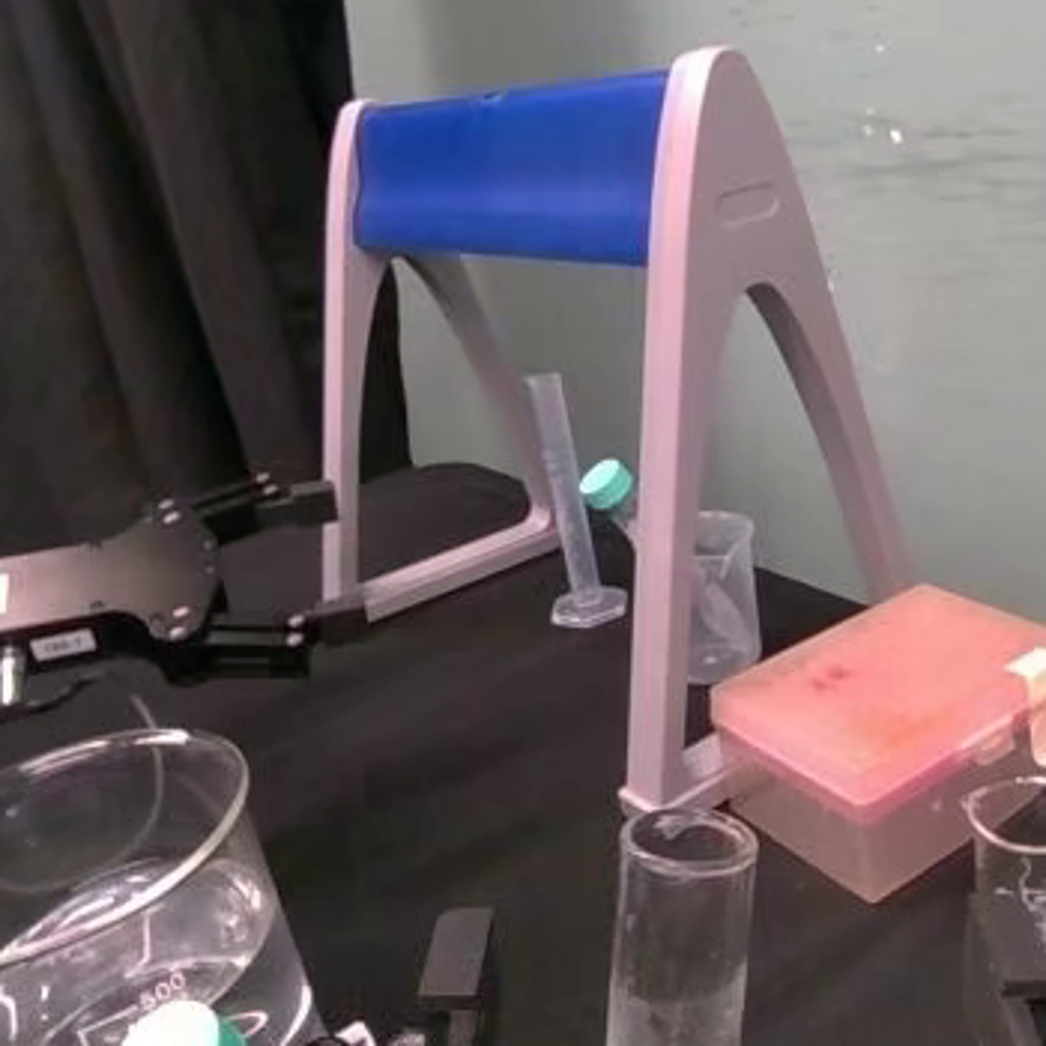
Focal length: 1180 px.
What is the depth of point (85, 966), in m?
0.263
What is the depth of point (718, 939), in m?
0.146
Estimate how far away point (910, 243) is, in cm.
84.3
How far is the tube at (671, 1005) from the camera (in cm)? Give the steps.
Physical size ~ 1.7 cm
Edge pixels: (607, 1000), (741, 1011)
Apparent size = sqrt((741 - 607)**2 + (1011 - 1000)**2) = 134 px
Depth = focal length * physical size / apparent size = 1180 * 1.7 / 134 = 15.0 cm
